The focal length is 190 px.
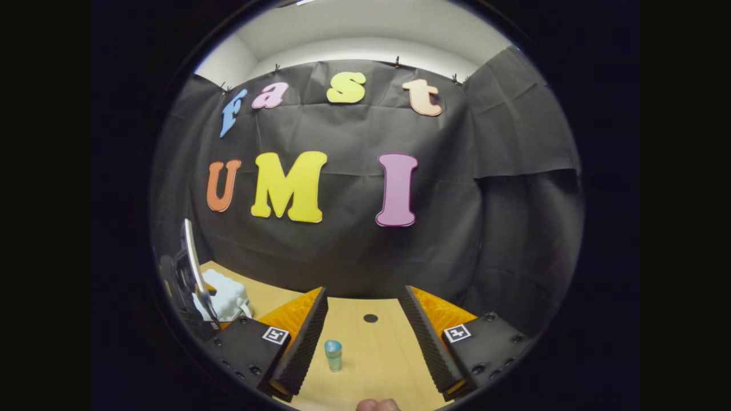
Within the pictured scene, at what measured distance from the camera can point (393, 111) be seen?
665 millimetres

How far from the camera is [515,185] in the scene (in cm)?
59.4

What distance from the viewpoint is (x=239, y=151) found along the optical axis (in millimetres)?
644

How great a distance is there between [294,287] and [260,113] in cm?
93.1

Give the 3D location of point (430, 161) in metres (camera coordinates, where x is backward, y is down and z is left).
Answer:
(-0.689, -0.282, -0.270)

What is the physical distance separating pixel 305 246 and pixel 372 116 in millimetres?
661

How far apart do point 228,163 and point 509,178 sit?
1249 millimetres

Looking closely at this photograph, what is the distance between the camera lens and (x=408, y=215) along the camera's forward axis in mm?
705

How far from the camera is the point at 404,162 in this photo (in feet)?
2.227

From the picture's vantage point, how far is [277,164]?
67.1 cm

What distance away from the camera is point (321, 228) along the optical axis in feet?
2.294

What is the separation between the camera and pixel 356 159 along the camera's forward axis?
0.674m

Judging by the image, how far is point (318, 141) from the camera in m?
0.658

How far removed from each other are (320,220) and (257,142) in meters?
0.491

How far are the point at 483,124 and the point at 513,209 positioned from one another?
19.40 inches

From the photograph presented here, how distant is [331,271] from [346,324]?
254mm

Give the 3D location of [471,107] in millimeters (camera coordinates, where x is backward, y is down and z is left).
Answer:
(-698, -698, -573)

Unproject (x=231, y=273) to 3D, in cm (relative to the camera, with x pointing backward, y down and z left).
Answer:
(-76.1, 29.7, 68.8)
